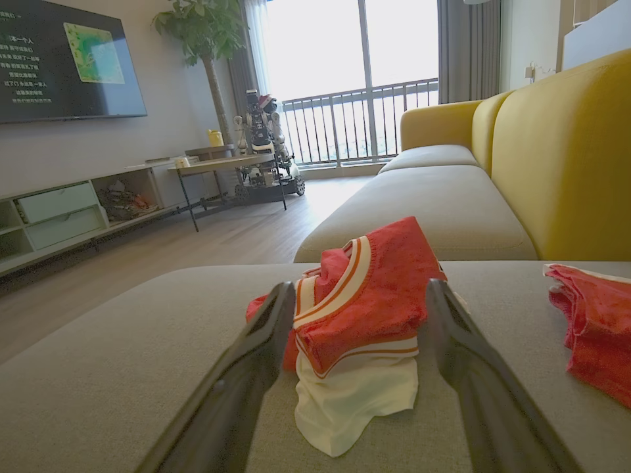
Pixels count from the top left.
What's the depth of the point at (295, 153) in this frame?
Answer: About 4.52m.
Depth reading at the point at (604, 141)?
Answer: About 0.50m.
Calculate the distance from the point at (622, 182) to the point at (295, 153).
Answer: About 4.22m.
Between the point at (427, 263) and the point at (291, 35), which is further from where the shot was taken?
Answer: The point at (291, 35).
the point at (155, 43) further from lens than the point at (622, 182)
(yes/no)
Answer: Yes.
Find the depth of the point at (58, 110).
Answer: About 2.37m.
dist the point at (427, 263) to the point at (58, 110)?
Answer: About 2.89m.
